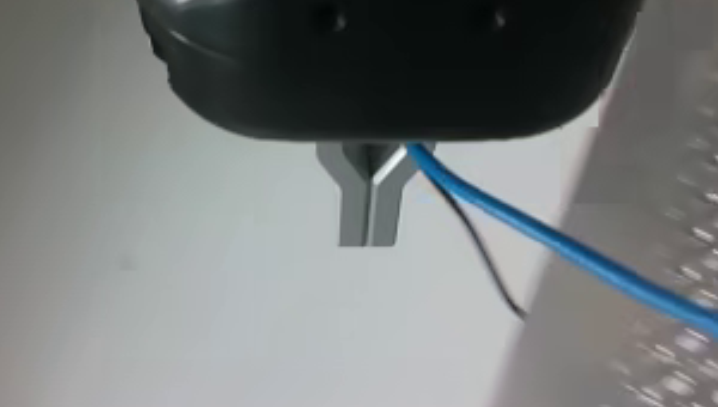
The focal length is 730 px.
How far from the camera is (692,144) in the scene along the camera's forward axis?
1.219 feet

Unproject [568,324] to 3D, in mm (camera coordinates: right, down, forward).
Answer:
(99, 57, 352)

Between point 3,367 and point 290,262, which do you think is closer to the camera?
point 290,262

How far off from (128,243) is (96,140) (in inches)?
11.61

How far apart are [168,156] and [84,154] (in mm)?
230

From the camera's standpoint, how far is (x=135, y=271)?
1.36m

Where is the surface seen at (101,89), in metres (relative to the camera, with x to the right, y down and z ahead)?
(-0.585, -0.259, 1.625)

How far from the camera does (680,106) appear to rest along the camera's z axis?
383 millimetres

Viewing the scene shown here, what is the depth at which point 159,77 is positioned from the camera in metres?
1.57

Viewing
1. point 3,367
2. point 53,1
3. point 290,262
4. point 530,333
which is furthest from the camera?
point 53,1

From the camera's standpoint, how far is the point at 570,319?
0.35 m

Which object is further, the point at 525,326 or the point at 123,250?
the point at 123,250

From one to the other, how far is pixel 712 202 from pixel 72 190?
54.88 inches

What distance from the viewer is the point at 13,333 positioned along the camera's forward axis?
1.39 metres

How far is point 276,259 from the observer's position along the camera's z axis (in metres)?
1.26

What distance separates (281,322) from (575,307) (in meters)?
0.89

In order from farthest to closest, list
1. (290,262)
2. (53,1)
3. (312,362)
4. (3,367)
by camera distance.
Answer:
(53,1) > (3,367) > (290,262) > (312,362)

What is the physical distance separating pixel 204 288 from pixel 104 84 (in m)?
0.62

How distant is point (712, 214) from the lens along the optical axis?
353mm

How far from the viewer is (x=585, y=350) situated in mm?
344

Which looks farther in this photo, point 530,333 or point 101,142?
point 101,142

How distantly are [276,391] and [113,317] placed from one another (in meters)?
0.38

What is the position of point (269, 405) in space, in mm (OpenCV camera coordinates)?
(-143, 323, 1153)
